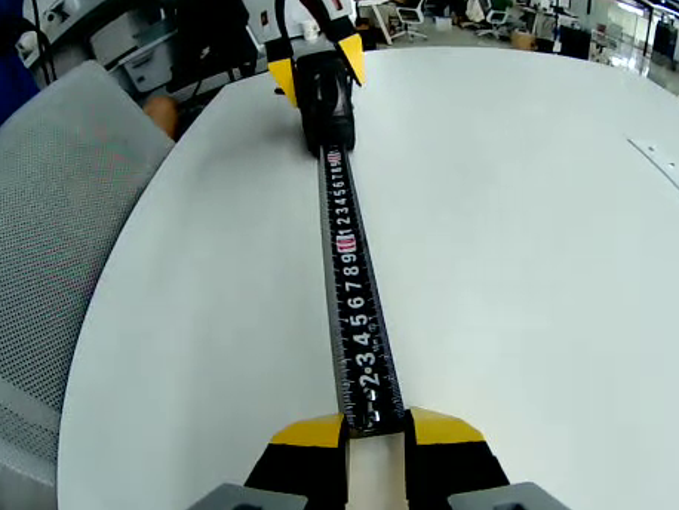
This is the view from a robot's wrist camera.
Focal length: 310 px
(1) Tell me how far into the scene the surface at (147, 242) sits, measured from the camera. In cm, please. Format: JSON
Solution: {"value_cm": 23.6}
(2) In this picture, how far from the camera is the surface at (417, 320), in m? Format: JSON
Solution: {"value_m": 0.149}
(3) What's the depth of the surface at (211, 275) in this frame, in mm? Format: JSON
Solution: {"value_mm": 195}
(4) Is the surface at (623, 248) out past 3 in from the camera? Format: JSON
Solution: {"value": true}
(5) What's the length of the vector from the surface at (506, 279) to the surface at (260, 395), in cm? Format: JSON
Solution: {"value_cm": 14.2}
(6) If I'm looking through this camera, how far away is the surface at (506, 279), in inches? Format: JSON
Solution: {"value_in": 6.1}
